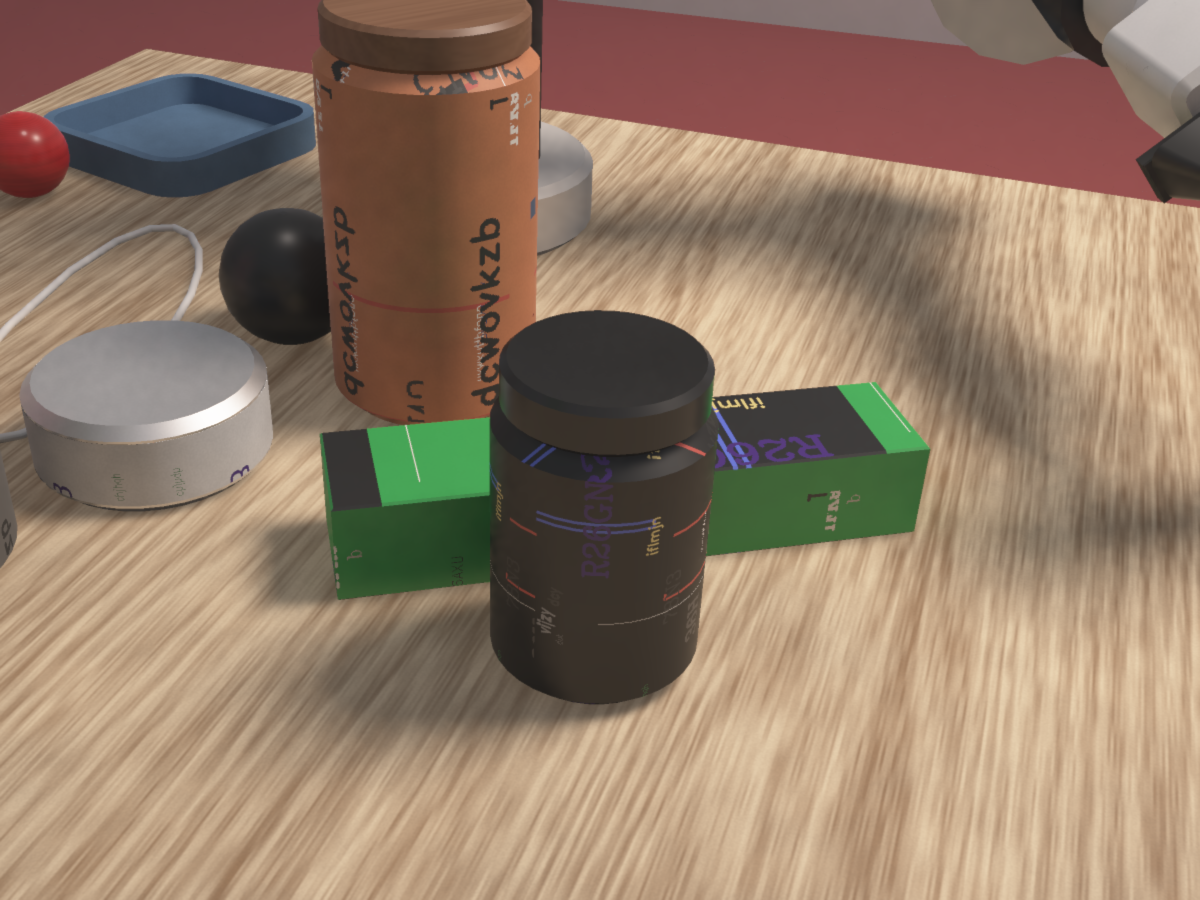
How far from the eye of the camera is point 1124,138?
2.707 m

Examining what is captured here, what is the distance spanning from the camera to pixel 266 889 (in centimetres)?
35.1

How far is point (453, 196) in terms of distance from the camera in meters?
0.484

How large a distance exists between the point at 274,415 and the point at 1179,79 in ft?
1.171

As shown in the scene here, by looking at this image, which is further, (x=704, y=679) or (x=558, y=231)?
(x=558, y=231)

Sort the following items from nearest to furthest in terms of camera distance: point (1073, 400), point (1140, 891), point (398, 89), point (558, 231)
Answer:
point (1140, 891), point (398, 89), point (1073, 400), point (558, 231)

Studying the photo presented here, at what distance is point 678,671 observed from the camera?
0.414 meters

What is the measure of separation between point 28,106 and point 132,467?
0.450 m

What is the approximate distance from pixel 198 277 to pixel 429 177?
201 mm

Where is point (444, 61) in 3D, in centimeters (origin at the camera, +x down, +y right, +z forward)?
(-12.9, -5.1, 46.1)

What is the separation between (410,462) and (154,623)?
94 millimetres

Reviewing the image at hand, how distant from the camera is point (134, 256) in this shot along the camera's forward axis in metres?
0.658

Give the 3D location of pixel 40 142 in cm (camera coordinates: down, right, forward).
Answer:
(-15.2, -27.6, 68.7)

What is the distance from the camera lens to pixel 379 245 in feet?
1.622

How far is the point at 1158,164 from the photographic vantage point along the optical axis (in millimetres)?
501

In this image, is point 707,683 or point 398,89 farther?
point 398,89

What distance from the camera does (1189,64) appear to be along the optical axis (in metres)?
0.498
